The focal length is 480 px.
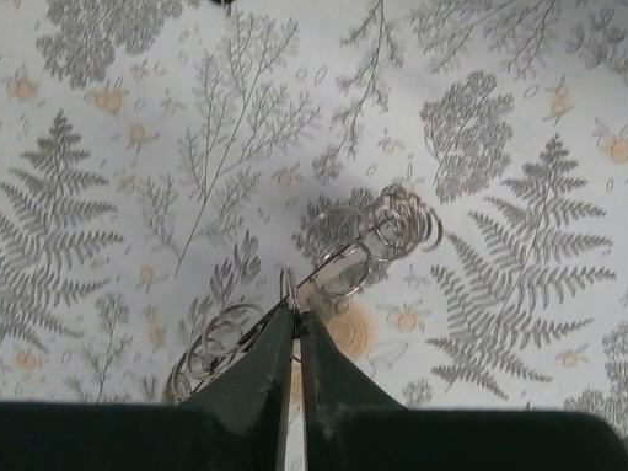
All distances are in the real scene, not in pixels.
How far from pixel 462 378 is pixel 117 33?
0.981 ft

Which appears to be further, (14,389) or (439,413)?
(14,389)

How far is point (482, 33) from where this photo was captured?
0.277m

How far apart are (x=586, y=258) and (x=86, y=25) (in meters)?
0.332

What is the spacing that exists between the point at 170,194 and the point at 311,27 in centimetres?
13.1

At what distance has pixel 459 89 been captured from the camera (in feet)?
0.920

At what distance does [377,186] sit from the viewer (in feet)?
0.945

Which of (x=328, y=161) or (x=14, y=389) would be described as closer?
(x=328, y=161)

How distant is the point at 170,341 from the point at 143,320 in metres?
0.022

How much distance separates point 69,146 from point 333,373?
27.5cm

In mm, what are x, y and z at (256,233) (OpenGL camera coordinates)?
(-36, 1, -296)

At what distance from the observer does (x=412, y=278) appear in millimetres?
290

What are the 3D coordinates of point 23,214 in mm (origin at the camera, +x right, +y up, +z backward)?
(-190, 14, -307)

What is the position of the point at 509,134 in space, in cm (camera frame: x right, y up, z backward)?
(11.2, 5.8, -28.0)

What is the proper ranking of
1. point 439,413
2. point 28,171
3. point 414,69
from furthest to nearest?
point 28,171 > point 414,69 > point 439,413

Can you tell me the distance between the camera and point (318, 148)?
28.9cm

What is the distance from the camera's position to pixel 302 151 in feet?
0.951

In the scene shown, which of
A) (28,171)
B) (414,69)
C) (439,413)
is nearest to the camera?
(439,413)

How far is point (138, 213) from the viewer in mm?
301

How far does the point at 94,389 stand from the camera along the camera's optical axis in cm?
31.2

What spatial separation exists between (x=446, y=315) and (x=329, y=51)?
172 millimetres

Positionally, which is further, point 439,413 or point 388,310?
point 388,310

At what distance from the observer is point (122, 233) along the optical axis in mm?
302
